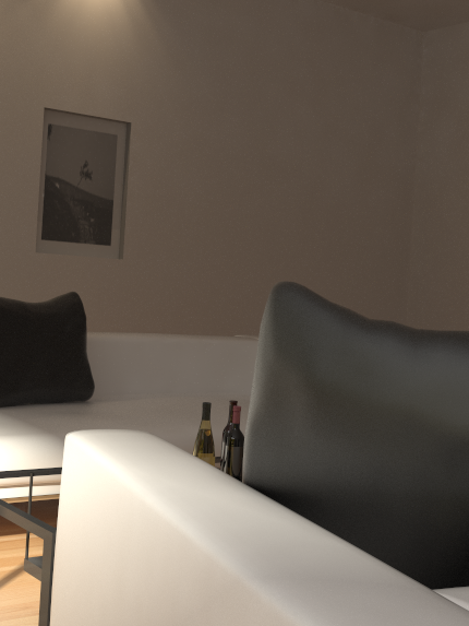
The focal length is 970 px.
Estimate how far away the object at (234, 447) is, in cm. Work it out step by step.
Edges: (237, 405), (233, 477)
Physical size ~ 21.1 cm
Apparent size = sqrt((237 - 233)**2 + (477 - 405)**2) = 72 px
Depth = focal length * physical size / apparent size = 970 * 21.1 / 72 = 284.3 cm
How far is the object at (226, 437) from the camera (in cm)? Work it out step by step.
Edges: (234, 399), (219, 467)
Physical size ~ 21.1 cm
Apparent size = sqrt((234 - 219)**2 + (467 - 399)**2) = 70 px
Depth = focal length * physical size / apparent size = 970 * 21.1 / 70 = 292.4 cm
